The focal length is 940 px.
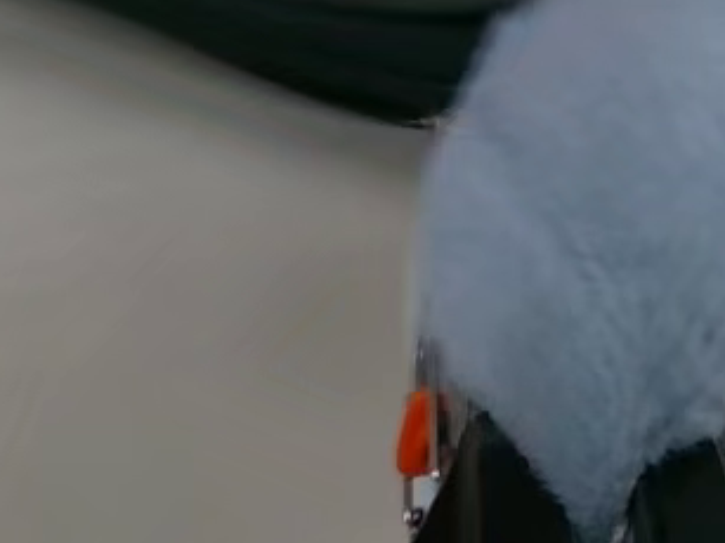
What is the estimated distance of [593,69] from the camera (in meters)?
0.080

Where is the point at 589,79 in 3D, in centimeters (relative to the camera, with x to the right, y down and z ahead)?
(2.0, -1.7, 8.0)

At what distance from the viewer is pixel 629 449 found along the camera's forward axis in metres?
0.067

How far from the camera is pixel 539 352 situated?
0.071 meters

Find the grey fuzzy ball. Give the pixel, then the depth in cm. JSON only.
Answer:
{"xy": [688, 251], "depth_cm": 7.0}

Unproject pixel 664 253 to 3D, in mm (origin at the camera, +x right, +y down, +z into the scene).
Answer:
(23, -1, 70)

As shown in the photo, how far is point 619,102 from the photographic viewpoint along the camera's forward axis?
0.254 feet

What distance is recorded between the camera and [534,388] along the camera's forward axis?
71 millimetres

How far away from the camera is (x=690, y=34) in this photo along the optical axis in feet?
0.262

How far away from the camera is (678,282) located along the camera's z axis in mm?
70

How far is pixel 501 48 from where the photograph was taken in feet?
0.297
